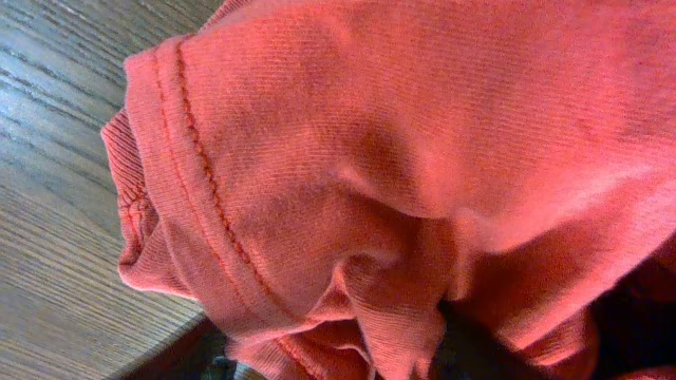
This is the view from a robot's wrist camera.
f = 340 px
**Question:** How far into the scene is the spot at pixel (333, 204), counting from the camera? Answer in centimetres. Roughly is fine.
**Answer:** ~7 centimetres

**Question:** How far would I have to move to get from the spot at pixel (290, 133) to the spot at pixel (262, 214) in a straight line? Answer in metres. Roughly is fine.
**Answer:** ~0.02 metres

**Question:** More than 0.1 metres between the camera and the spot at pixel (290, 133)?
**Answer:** no

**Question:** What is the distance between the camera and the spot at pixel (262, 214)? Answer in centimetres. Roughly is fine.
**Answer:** ~7 centimetres

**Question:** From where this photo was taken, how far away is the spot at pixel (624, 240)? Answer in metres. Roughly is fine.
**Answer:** ~0.07 metres

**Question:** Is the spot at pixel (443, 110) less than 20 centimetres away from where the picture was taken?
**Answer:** yes

